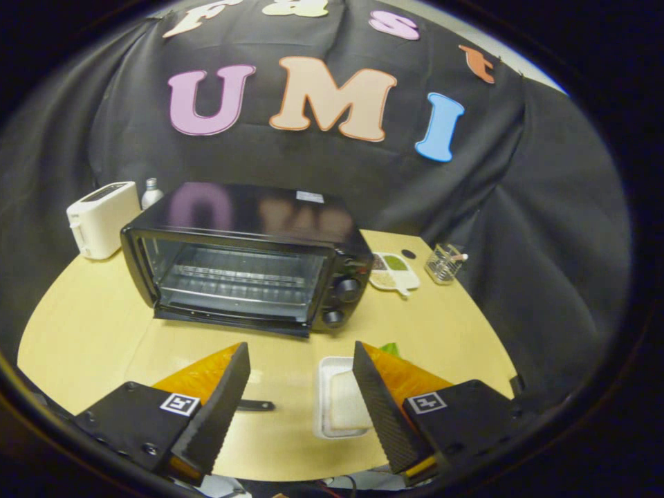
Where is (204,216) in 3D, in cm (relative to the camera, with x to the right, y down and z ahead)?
(-16.3, -5.1, 25.7)

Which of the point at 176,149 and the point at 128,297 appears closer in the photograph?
the point at 128,297

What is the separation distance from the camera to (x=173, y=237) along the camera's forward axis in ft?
0.700

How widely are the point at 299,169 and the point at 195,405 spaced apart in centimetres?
69.6

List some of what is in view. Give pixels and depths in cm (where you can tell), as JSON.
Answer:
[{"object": "white toaster", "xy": [102, 218]}, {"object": "divided dish", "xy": [393, 271], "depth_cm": 56.2}, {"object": "small bottle", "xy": [151, 192], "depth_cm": 38.6}, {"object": "white tray", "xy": [335, 398], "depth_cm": 24.3}, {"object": "clear glass", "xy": [445, 263]}, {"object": "round yellow table", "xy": [86, 332]}]

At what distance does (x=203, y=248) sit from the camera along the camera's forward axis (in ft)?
1.415

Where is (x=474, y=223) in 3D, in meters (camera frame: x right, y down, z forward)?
(0.661, -0.139, 0.895)

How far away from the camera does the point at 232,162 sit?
1.999 feet

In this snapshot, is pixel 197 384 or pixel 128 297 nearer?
pixel 197 384

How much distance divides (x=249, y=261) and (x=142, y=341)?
26.8cm

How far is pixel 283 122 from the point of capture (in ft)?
1.800

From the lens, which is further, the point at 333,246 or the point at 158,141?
the point at 158,141

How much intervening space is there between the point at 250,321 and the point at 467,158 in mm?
885

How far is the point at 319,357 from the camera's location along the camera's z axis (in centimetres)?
31.2

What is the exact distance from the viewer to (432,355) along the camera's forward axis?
13.61 inches

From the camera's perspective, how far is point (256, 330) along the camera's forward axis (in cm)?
33.4

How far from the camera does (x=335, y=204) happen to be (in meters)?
0.396

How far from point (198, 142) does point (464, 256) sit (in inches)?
34.75
